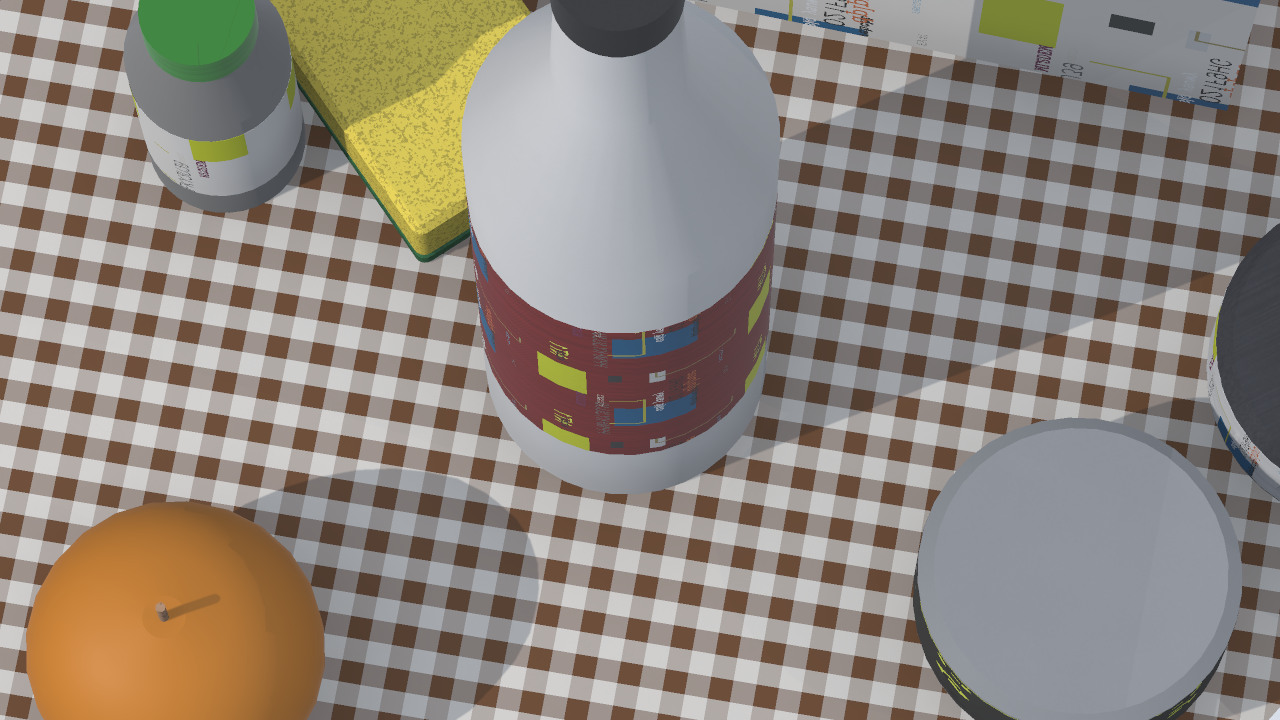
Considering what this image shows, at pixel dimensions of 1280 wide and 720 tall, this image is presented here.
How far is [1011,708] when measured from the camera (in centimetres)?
140.9

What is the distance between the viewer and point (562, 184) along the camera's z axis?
125.8 cm

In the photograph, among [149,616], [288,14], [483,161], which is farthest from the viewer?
[288,14]

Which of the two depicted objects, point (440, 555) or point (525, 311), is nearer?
point (525, 311)

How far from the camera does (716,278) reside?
129.9cm

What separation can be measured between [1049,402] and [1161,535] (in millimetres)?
64

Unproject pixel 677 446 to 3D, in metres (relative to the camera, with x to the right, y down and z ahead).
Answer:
(0.010, 0.023, 1.424)

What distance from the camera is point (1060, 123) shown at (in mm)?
1489

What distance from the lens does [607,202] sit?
1.258 meters

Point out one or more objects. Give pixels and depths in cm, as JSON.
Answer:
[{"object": "can", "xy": [1076, 577], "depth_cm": 141.7}]

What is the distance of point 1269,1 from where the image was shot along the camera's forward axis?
1499 mm

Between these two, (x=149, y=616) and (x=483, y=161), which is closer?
(x=483, y=161)

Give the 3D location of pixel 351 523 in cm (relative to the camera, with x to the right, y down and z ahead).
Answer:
(-7.7, 4.4, 145.8)

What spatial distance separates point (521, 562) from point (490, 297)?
0.124 metres

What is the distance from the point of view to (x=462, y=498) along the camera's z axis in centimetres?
146.0

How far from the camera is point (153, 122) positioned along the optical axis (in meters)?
1.427

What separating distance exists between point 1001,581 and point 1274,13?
7.54 inches

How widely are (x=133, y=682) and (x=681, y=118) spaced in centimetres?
23.4
